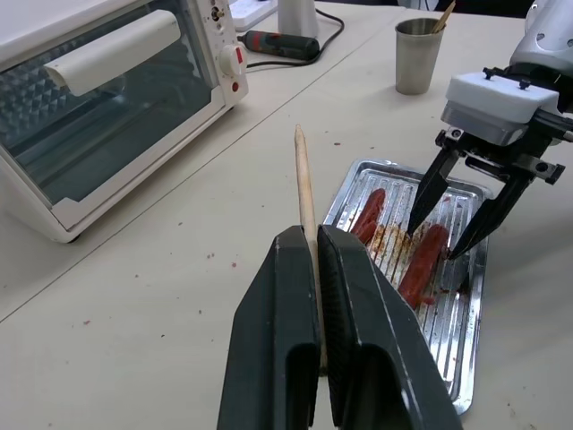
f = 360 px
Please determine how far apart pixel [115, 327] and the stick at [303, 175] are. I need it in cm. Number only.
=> 25.4
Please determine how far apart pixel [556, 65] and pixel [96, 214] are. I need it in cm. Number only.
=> 39.8
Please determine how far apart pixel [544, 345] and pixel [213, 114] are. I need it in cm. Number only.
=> 40.9
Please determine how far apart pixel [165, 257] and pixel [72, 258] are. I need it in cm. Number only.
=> 10.3
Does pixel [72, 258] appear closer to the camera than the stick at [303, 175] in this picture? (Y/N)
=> N.
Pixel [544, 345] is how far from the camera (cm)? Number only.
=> 24.1
